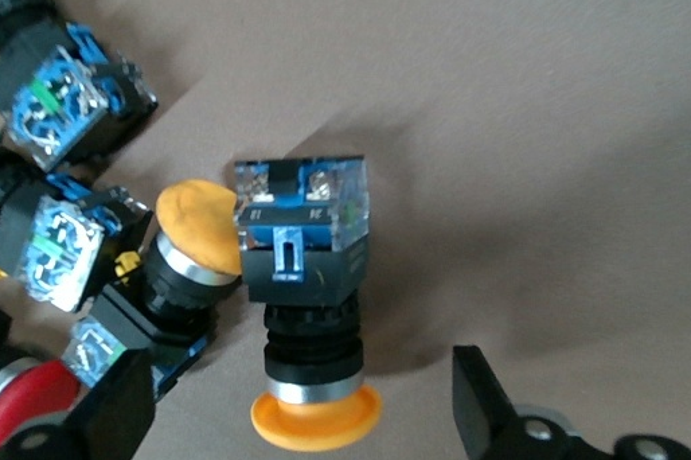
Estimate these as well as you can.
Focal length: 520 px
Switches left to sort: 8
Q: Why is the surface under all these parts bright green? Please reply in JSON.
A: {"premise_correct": false, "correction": "The surface is not bright green; it is a plain greyish-brown."}
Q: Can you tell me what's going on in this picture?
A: Several push-button switches with black bodies and blue, clear-covered contact blocks lie on a plain greyish-brown surface, with black gripper fingers reaching in from the bottom.
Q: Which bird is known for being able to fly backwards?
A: The hummingbird is known for being able to fly backwards.
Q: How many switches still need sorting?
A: 8 switches
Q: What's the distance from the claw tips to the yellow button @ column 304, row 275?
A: approximately 4.4 cm
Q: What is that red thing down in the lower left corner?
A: It looks like the red cap of a push button, partly hidden by the black gripper finger.
